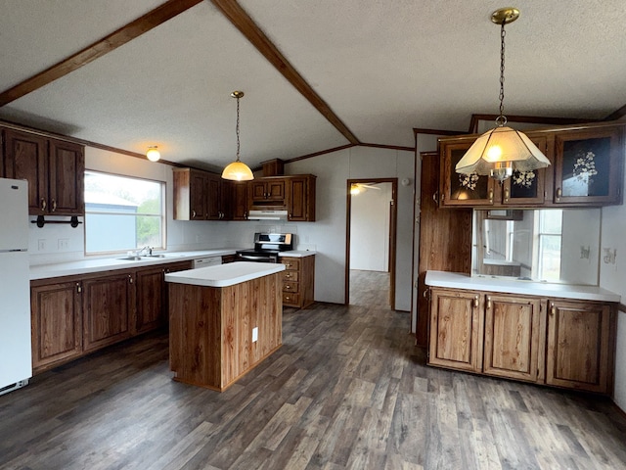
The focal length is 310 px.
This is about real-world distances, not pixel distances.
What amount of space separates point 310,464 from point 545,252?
107 inches

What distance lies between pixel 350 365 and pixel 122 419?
1.91 m

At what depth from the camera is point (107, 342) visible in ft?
10.9

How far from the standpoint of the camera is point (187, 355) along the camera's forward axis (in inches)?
106

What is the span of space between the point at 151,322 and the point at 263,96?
2948 mm

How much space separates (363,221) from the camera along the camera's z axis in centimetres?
913

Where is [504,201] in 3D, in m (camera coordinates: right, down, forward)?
(1.73, -0.31, 2.84)

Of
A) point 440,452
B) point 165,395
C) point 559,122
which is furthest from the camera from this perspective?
point 559,122

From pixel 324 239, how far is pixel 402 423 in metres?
3.52

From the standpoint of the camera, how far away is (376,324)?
171 inches

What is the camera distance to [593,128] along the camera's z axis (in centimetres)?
256

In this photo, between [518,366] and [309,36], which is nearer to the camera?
[309,36]

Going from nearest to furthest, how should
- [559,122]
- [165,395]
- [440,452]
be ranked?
[440,452] < [165,395] < [559,122]

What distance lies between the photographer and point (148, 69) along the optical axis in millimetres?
2516

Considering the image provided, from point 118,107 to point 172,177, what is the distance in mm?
1873

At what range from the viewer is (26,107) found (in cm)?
281

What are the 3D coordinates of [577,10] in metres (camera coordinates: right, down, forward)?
(1.39, -1.18, 1.65)

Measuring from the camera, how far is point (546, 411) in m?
2.36

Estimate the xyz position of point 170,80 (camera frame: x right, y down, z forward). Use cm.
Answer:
(-124, -134, 272)

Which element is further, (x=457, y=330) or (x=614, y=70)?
(x=457, y=330)

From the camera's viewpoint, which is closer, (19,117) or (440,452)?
(440,452)

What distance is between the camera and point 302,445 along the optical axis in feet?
6.41

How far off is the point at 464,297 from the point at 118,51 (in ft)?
11.3
